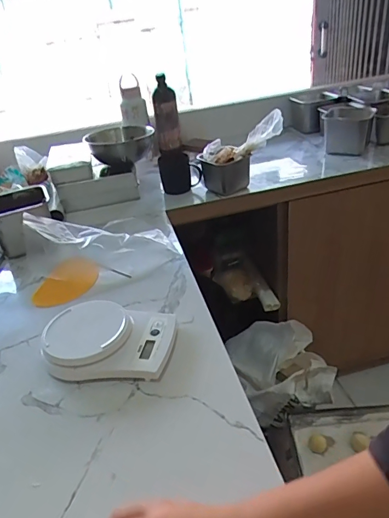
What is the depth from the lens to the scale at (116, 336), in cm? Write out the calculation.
Edges: (40, 341), (175, 340)
Physical size parallel to the image plane ≈ 19.6 cm
Size in the image = √((175 − 40)² + (341 − 340)²) = 135 px
Focal length ≈ 410 px
Depth = focal length × physical size ÷ size in the image = 410 × 19.6 ÷ 135 = 59.5 cm
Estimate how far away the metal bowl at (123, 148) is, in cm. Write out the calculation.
Edges: (83, 140), (154, 133)
Physical size parallel to the image plane ≈ 19.7 cm
Size in the image = √((154 − 83)² + (140 − 133)²) = 71 px
Depth = focal length × physical size ÷ size in the image = 410 × 19.7 ÷ 71 = 113.8 cm
